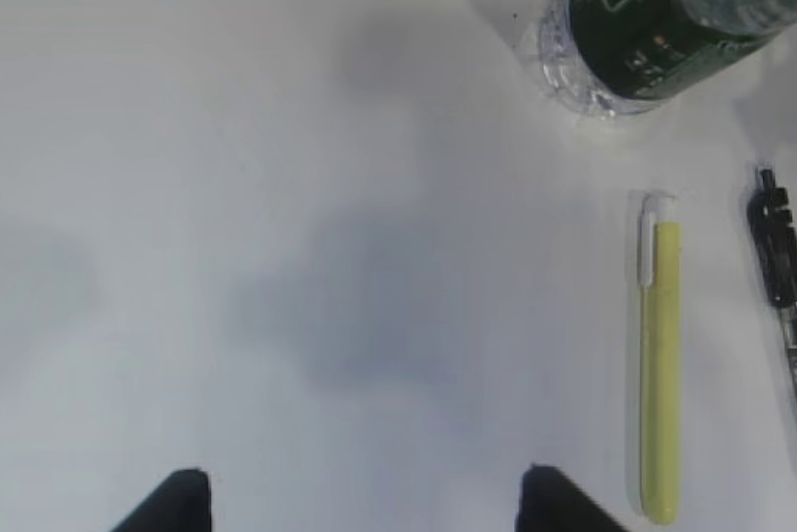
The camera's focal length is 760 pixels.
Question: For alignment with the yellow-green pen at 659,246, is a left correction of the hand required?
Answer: no

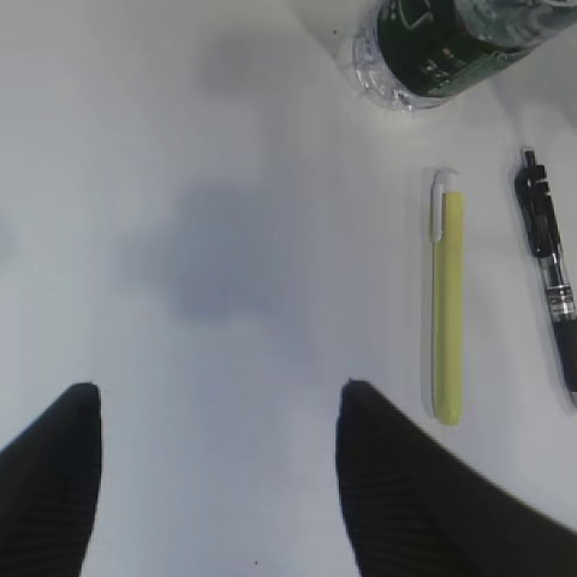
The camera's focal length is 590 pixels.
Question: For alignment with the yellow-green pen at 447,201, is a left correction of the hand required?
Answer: no

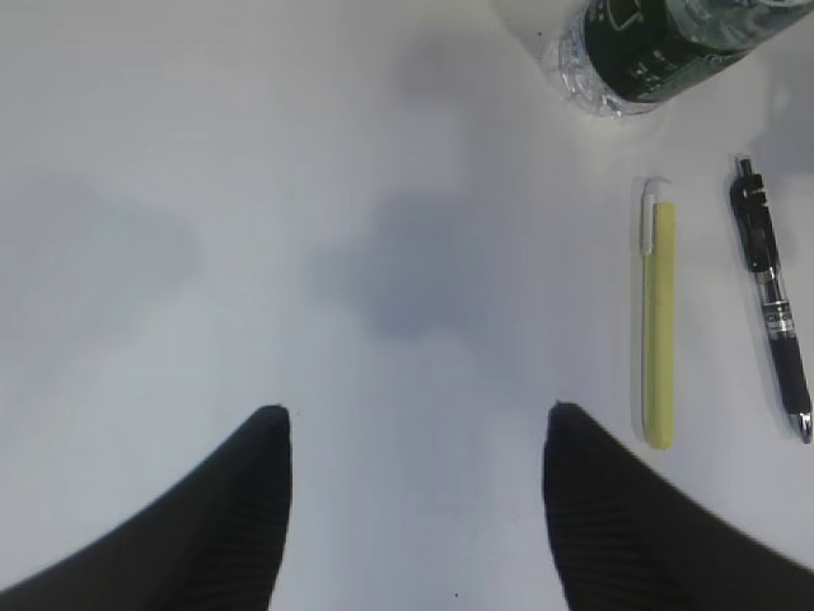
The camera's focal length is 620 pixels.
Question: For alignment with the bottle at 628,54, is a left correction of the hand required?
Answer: no

